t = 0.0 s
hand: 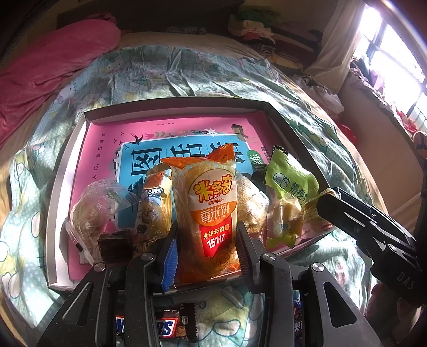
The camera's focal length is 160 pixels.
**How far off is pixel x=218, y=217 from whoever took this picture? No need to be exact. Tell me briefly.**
10 cm, roughly.

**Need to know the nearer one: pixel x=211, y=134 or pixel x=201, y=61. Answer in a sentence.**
Pixel x=211, y=134 is in front.

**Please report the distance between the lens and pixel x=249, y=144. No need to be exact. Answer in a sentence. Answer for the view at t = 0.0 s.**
Its depth is about 22 cm.

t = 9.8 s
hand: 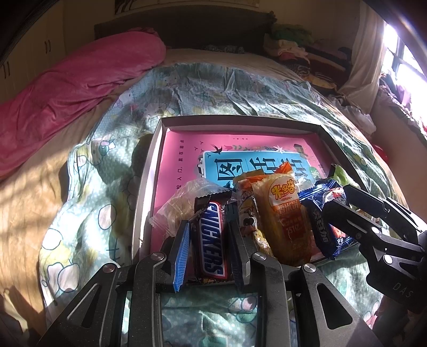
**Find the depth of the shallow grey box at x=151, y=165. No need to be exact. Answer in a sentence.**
I'd say 19 cm.

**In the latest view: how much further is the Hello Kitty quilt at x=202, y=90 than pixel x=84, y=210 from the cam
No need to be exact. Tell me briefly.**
Close to 23 cm.

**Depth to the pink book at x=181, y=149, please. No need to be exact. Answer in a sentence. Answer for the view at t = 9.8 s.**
The depth is 23 cm.

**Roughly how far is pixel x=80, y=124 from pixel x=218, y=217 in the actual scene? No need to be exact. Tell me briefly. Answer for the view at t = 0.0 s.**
Close to 22 cm.

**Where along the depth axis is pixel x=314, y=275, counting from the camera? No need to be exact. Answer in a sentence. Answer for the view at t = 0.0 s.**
I'd estimate 6 cm.

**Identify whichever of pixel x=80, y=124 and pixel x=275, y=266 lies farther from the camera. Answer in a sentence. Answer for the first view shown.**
Pixel x=80, y=124 is the more distant one.

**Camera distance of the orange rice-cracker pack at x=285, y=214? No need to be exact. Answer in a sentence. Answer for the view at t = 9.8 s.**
That's 13 cm.

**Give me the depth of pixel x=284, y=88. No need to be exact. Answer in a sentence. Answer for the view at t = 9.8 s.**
Its depth is about 47 cm.

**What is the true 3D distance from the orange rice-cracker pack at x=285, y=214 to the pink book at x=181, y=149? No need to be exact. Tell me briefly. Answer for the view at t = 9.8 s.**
17 cm

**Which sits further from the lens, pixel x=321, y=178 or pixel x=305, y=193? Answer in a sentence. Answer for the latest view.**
Pixel x=321, y=178 lies farther out.

